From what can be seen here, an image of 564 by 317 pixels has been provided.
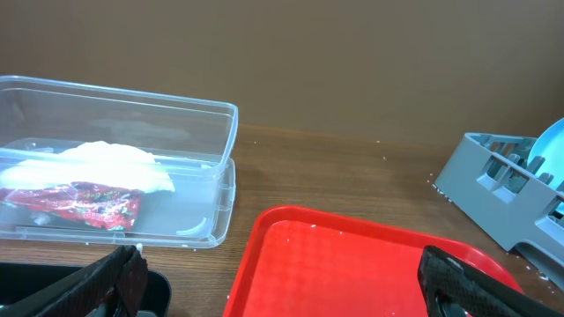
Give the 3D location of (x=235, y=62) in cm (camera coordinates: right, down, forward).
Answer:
(-9.2, -18.8, 55.6)

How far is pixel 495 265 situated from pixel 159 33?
2.051 ft

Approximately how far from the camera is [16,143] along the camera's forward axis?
39.1cm

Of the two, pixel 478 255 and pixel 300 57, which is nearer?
pixel 478 255

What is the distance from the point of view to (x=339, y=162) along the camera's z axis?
0.535m

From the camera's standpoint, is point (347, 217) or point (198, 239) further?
point (347, 217)

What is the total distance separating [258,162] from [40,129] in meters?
0.323

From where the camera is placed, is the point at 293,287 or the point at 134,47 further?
the point at 134,47

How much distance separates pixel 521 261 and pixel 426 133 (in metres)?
0.354

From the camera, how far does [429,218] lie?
0.428 metres

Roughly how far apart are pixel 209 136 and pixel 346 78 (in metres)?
0.319

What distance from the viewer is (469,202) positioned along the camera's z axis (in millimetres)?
445

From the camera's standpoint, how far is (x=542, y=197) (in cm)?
35.3

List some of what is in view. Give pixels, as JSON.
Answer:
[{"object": "clear tub", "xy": [224, 167]}]

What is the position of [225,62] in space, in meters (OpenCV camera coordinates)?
(-0.112, -0.187, 0.555)

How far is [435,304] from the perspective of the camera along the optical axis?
0.277ft

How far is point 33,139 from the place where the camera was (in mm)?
411

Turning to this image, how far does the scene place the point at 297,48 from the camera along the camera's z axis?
0.552 metres
